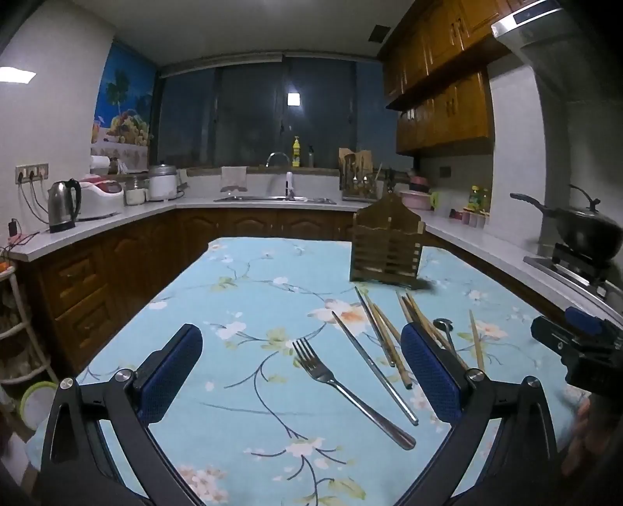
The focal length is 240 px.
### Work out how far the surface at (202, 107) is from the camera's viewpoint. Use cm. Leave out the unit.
187.7

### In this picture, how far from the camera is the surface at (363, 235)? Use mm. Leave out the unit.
459

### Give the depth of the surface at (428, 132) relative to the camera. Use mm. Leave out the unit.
1301

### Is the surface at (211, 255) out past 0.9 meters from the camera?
No.

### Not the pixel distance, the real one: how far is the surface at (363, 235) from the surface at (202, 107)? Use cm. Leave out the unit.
226.7

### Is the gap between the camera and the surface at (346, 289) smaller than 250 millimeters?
No.

